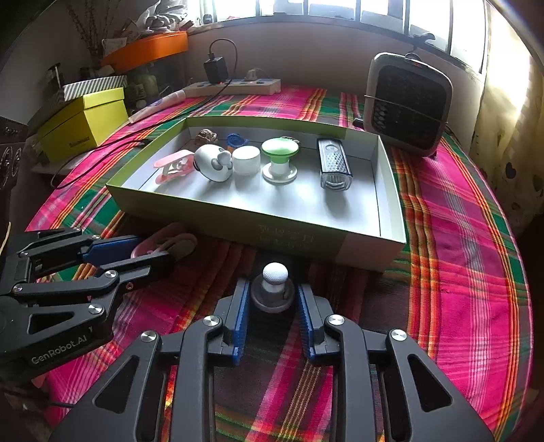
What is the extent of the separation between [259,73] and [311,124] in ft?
1.181

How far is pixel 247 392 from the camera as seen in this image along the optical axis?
87 mm

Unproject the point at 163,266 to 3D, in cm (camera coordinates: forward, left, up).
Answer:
(12.0, 6.8, -2.4)

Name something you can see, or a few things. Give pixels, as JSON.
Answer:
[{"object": "yellow box", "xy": [85, 122]}]

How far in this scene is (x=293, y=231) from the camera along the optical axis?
0.118m

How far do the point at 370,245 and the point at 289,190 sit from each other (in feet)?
0.304

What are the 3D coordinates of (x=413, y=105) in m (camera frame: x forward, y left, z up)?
(0.179, -0.177, 0.151)

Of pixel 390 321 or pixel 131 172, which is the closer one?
pixel 390 321

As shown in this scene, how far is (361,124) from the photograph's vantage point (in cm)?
27.6

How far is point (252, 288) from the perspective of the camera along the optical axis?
4.34 inches

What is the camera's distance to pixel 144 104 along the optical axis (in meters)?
0.448

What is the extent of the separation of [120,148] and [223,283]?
1.068 ft

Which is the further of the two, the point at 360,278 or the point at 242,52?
the point at 242,52

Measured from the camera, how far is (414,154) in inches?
8.95

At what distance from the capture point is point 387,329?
104 millimetres

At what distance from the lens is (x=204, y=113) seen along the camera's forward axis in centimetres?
32.7

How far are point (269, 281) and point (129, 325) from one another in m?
0.104

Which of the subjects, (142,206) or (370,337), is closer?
(370,337)
